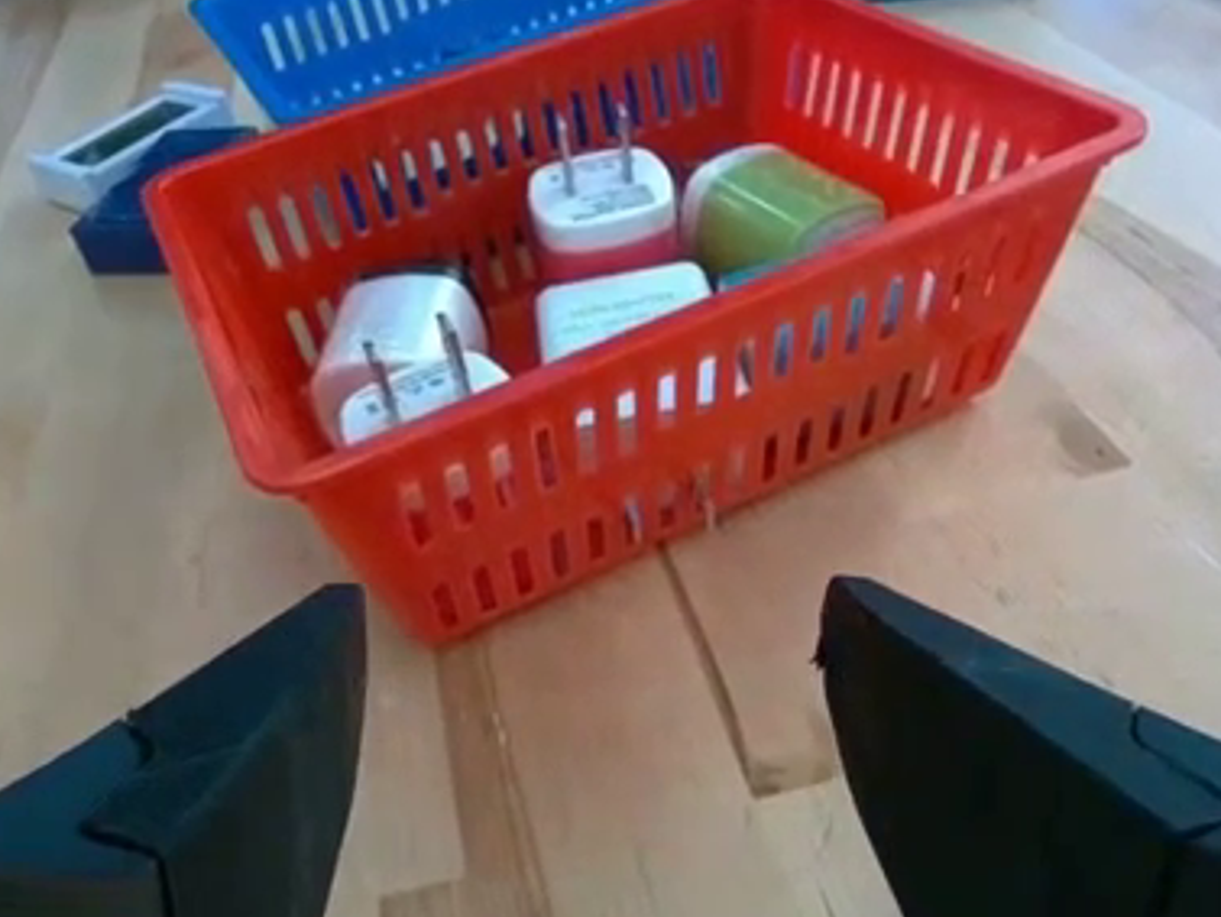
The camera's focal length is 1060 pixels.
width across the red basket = 15.1 centimetres
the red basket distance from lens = 16.2 centimetres
